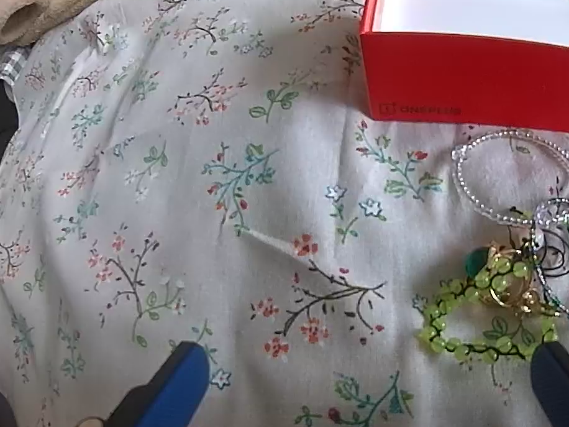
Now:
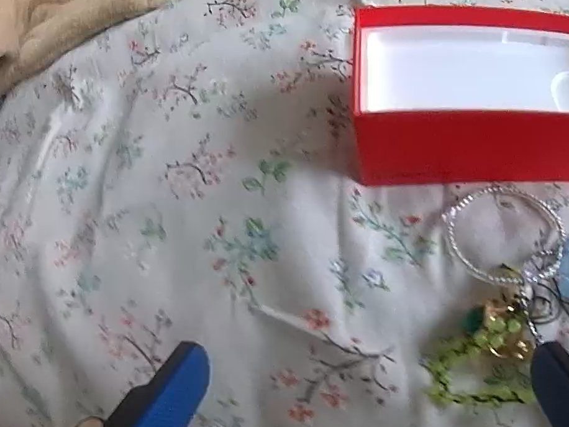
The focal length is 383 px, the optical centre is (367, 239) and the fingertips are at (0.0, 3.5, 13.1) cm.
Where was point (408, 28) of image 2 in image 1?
out of view
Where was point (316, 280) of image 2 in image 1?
[309, 205]
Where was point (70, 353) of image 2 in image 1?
[58, 277]
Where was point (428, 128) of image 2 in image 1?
[439, 53]
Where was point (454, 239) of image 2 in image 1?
[462, 175]
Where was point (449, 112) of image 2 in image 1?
[462, 35]
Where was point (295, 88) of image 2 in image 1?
[314, 28]
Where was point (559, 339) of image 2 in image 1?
out of view
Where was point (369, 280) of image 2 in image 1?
[366, 209]
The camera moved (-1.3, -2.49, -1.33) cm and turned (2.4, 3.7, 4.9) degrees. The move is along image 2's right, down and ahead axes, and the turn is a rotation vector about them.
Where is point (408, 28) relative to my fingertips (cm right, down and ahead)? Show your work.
Same point in image 1: out of view, so can't triangulate
Estimated depth ≈ 20.7 cm
Right of the camera ≈ 2.5 cm
Down from the camera ≈ -12.8 cm
From the fingertips = (right, down, depth) − fingertips = (2.5, -12.8, 20.7) − (0.0, 3.5, 13.1) = (2.5, -16.3, 7.6) cm
Between the fingers? no
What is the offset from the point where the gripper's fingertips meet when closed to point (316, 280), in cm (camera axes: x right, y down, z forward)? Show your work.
Same point in image 1: (309, 205)
Lens distortion: small
Corrected for the turn = (309, 205) rotated by (-2.4, -3.7, -4.9) degrees = (282, 227)
Parallax in y = 227 − 280 = -53 px
Pixels from centre = 227 − 239 = -12 px
Depth = (focal length × move down − pixels from centre × move ahead) / parallax = (383 × (-2.49) − (-12) × (-1.33)) / (-53) = (-953.67 − 15.96) / (-53) = -969.63 / (-53) = 18.3 cm
Right of the camera = (x − centre x) × depth / focal length = (316 − 367) × 18.3 / 383 = -2.4 cm
Down from the camera = (y − centre y) × depth / focal length = (280 − 239) × 18.3 / 383 = 2.0 cm
From the fingertips = (right, down, depth) − fingertips = (-2.4, 2.0, 18.3) − (0.0, 3.5, 13.1) = (-2.4, -1.5, 5.2) cm
Between the fingers? no
